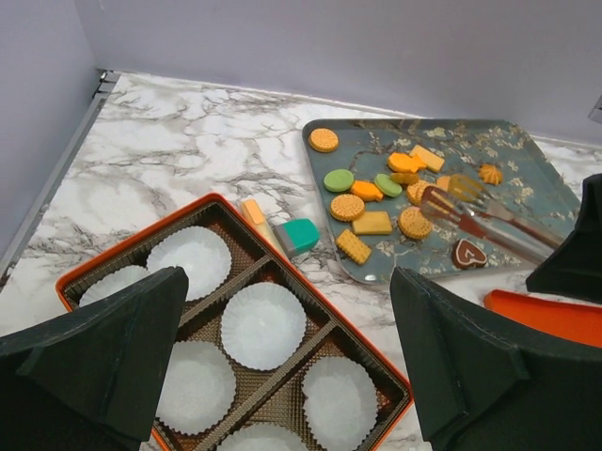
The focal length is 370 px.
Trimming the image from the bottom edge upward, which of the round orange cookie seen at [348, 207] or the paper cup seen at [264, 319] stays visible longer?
The round orange cookie

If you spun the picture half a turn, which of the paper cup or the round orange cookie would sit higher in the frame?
The paper cup

